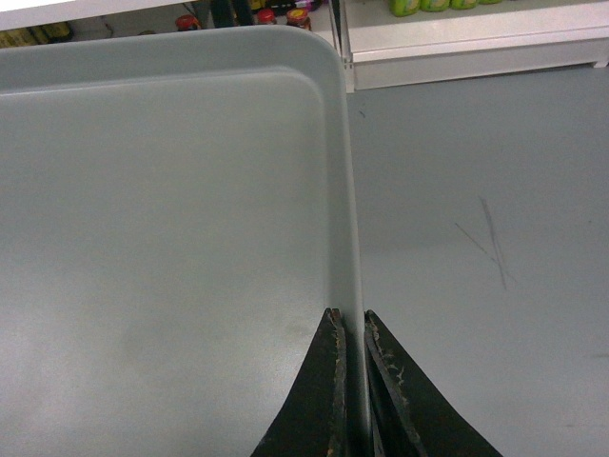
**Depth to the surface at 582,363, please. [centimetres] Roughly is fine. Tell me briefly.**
The estimated depth of the surface at 582,363 from the camera is 84 cm.

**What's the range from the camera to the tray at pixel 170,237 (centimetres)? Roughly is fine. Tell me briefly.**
From the lens, the tray at pixel 170,237 is about 12 cm away.

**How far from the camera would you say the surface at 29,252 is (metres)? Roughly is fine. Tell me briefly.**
Measured from the camera, the surface at 29,252 is 0.12 m away.

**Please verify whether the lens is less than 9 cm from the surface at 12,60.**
No

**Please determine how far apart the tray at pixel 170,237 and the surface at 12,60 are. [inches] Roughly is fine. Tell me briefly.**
The distance of the tray at pixel 170,237 from the surface at 12,60 is about 4 in.

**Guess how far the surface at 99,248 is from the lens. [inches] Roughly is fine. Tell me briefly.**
From the lens, the surface at 99,248 is about 5 in away.

